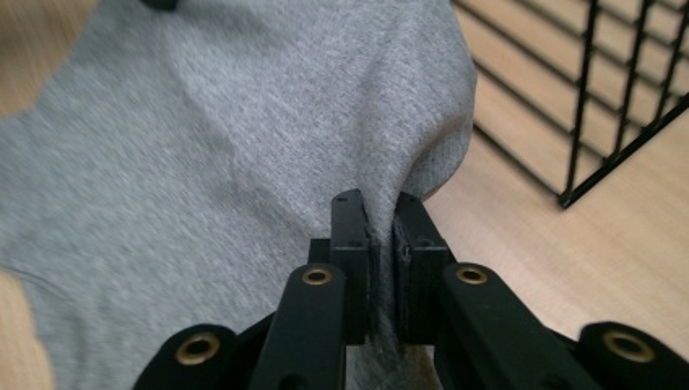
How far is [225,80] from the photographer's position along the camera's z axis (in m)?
0.188

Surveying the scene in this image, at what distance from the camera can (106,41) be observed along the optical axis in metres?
0.230

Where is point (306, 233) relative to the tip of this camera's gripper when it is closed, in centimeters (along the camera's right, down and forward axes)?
(-2.4, 0.9, 3.1)

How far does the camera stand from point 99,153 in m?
0.196

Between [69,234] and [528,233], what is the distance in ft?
0.721

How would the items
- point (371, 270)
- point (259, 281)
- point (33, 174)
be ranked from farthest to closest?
point (33, 174), point (259, 281), point (371, 270)

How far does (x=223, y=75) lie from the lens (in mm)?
190

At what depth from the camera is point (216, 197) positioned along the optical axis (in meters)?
0.175

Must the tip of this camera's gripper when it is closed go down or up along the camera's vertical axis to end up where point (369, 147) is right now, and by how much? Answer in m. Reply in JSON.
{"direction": "up", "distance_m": 0.021}

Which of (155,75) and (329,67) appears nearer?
(329,67)

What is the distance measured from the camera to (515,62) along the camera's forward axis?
205 mm

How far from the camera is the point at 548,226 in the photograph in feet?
0.521

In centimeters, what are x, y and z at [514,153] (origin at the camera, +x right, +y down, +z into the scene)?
(8.6, -2.1, 17.8)

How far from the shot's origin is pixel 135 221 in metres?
0.175

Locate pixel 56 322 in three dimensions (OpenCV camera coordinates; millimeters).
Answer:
(-122, 54, 148)

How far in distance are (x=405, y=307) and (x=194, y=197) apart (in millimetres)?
136

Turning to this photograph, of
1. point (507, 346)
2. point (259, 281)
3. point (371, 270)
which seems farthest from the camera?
point (259, 281)

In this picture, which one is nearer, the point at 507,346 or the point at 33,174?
the point at 507,346

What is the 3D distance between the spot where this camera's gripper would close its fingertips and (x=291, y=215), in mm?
47

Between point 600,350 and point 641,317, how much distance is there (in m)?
0.119

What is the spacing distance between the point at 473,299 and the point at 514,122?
0.502 feet

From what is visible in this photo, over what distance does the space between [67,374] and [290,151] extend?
0.122 m

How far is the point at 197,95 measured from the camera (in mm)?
190

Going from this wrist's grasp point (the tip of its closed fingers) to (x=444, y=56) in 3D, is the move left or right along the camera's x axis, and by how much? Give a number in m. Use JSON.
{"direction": "right", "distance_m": 0.028}

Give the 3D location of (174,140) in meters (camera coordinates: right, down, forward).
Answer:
(-0.092, -0.030, 0.192)

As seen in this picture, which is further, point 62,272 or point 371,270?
point 62,272

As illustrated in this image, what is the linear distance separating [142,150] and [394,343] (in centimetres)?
17.6
